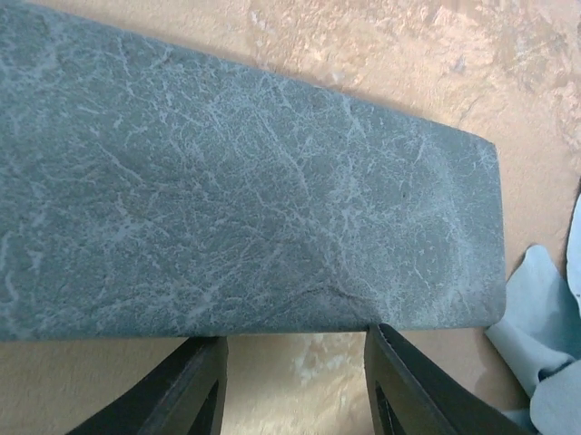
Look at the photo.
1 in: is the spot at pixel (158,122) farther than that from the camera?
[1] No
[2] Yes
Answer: [2] Yes
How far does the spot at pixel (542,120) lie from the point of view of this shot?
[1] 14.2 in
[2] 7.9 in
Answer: [2] 7.9 in
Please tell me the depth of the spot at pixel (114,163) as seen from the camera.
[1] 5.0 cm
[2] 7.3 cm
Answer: [2] 7.3 cm
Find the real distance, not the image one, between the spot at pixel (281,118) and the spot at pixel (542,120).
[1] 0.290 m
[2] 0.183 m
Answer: [2] 0.183 m
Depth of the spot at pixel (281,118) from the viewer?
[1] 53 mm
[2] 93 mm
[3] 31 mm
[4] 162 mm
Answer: [2] 93 mm
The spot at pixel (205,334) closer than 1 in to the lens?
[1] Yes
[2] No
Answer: [2] No
